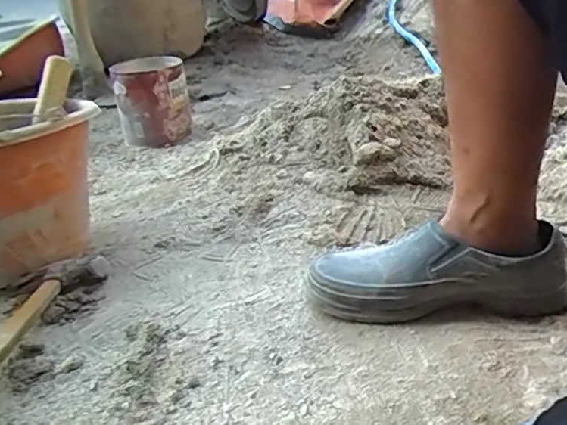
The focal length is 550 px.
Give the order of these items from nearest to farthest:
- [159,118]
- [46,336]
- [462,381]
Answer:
[462,381], [46,336], [159,118]

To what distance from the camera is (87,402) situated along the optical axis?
527 millimetres

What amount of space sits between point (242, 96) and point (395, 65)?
446 millimetres

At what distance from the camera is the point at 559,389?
1.541 ft

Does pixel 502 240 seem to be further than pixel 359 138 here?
No

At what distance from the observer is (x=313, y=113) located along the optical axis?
927mm

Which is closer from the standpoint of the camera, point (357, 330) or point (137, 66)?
point (357, 330)

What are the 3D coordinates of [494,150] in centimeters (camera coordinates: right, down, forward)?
(19.5, -5.7, 50.6)

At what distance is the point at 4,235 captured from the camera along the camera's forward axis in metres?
0.681

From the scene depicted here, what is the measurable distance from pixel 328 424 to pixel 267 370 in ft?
0.292

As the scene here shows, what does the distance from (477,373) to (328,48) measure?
153.7 cm

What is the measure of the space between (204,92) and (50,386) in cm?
119.6

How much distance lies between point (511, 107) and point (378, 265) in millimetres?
198

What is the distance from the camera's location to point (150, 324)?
608 mm

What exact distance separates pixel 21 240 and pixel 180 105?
0.582 metres

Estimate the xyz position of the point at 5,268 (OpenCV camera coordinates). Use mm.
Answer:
(-346, 69, 697)

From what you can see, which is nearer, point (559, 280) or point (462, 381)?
point (462, 381)

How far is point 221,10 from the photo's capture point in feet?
7.597

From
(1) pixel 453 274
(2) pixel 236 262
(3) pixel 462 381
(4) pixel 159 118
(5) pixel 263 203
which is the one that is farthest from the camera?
(4) pixel 159 118

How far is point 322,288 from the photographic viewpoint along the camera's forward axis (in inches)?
22.30

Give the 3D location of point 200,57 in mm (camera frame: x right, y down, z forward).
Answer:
(-292, -544, 1949)

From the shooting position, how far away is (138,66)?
117.2 cm

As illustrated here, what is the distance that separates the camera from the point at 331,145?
87.3cm
